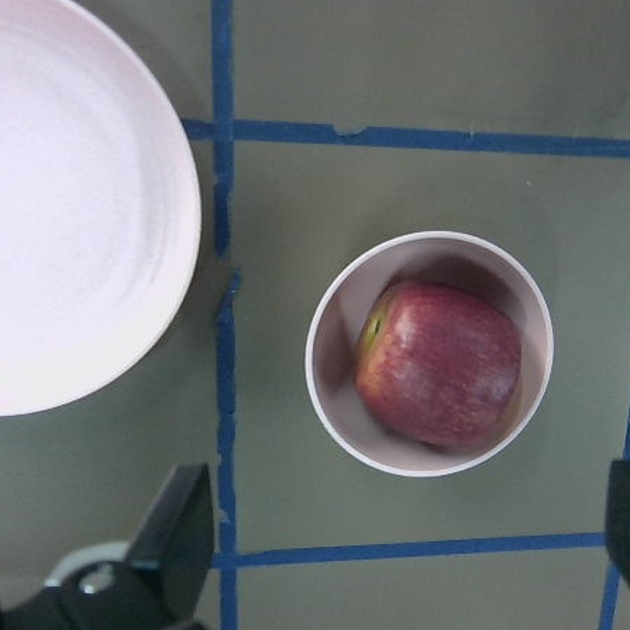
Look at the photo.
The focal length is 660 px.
- how far is the plate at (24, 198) in front of gripper along the direction its pointing
[A] 255 mm
[B] 166 mm
[C] 598 mm
[D] 390 mm
- [B]
- To get my fingers lined up with the plate, which way and how far do I move sideways?
[A] right by 174 mm
[B] left by 174 mm
- [B]
- how much do we shift the wrist sideways to center the fingers on the apple
[A] right by 21 mm
[B] left by 21 mm
- [A]
- Tell me which way, left or right, the TCP should go for the bowl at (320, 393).
[A] right
[B] left
- [B]
- How much distance separates the camera from the apple?
[A] 65 mm
[B] 138 mm
[C] 293 mm
- [C]
- How far forward is the bowl, measured from the fingertips along where the gripper points?
[A] 148 mm
[B] 101 mm
[C] 69 mm
- [A]
- How far should the fingers shift up or down, in the wrist frame, to be in line with the plate?
[A] down by 64 mm
[B] up by 64 mm
- [B]
